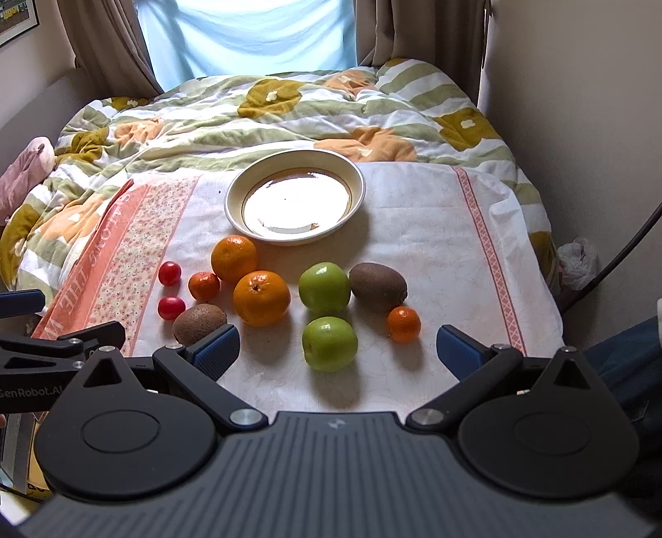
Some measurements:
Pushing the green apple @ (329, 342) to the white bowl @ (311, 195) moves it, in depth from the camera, farther
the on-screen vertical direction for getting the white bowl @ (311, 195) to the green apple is down
